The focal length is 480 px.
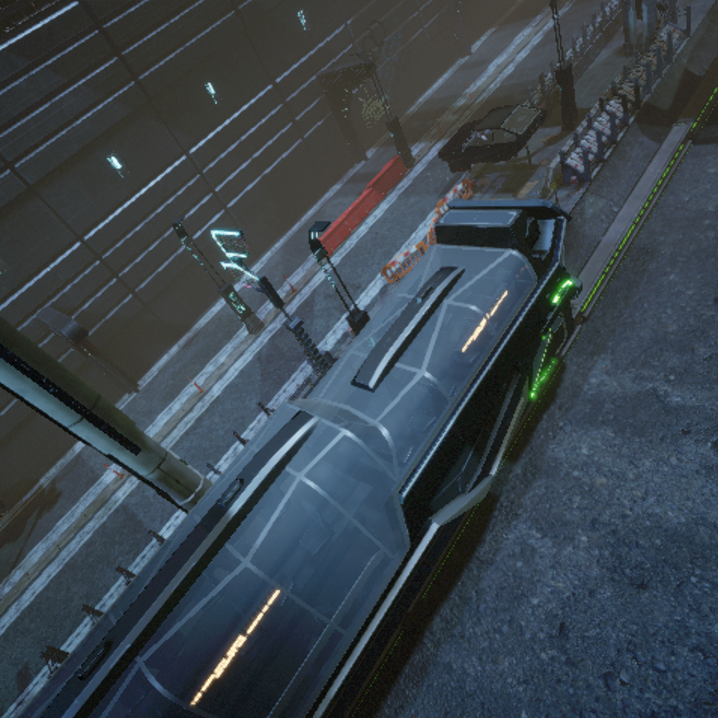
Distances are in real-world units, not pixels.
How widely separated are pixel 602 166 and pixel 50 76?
20534 millimetres

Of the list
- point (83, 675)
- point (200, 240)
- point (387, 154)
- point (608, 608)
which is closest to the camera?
point (83, 675)

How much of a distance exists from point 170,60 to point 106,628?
21.2 metres

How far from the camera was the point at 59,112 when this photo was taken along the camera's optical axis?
1833cm

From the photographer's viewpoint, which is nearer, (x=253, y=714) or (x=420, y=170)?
(x=253, y=714)

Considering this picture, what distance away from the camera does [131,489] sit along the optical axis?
56.6 ft

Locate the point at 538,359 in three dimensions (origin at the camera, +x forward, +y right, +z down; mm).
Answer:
(11958, 4468, 20)

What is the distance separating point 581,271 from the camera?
50.7 feet

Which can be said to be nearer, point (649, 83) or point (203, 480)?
point (203, 480)

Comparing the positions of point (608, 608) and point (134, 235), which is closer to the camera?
point (608, 608)

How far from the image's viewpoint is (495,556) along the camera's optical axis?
1135cm

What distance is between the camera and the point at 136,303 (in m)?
21.6

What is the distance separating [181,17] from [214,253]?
9595 millimetres

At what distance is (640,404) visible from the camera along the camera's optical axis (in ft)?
40.6

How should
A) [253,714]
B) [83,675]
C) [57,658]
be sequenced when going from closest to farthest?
[83,675], [253,714], [57,658]

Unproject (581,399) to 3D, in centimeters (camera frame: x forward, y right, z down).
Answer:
(1319, 616, 114)

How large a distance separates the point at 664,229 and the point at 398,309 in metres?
11.1

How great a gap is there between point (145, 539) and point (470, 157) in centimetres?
1861

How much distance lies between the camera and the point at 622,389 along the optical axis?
42.3 ft

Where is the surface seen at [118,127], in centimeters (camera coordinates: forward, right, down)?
(1996, -973, -933)

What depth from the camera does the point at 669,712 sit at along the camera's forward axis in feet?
27.1

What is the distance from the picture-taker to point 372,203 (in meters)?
23.7

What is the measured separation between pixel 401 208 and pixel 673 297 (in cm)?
1237
